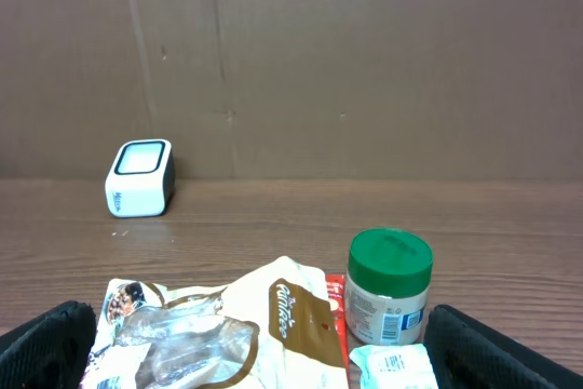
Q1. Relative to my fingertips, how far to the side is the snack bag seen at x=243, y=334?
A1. 13 mm left

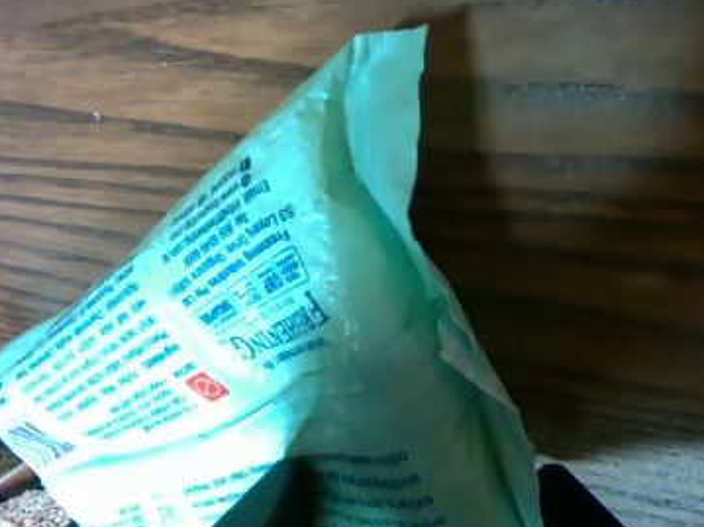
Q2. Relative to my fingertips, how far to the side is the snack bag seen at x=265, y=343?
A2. 22 mm left

